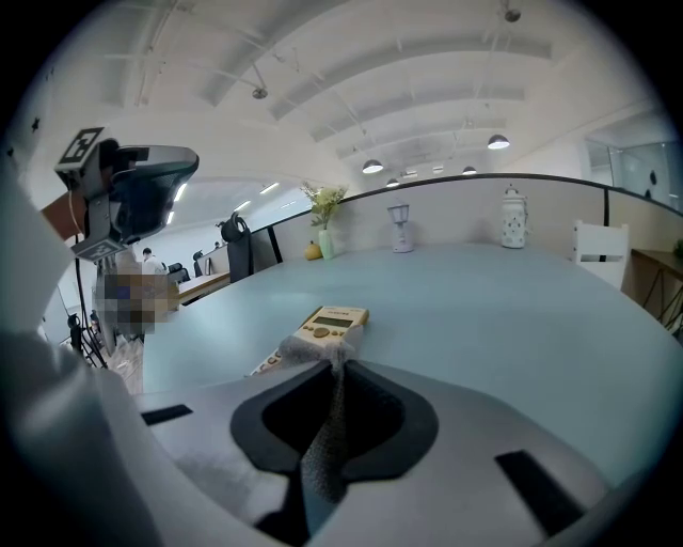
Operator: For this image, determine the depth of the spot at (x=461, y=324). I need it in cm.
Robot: 16.1
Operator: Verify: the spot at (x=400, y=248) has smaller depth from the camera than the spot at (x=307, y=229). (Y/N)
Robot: Y
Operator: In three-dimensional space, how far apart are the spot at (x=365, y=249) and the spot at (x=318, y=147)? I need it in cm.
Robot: 473.0
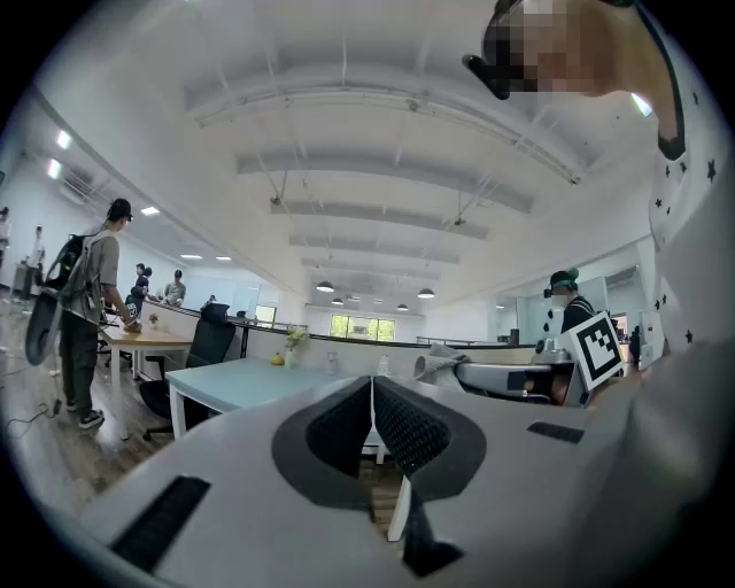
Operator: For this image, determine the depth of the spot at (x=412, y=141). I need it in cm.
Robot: 201.6
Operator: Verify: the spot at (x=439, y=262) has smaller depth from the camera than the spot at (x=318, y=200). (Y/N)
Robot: N
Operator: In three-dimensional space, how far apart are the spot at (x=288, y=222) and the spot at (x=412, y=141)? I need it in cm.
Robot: 352.6
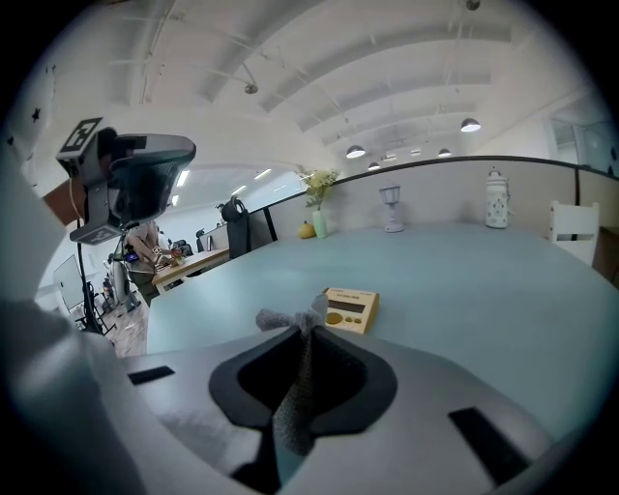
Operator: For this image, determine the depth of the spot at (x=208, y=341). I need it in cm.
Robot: 16.6
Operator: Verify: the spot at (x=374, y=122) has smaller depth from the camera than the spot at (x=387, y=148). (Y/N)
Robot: Y
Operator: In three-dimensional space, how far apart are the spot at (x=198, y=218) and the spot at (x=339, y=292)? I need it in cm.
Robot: 646.1
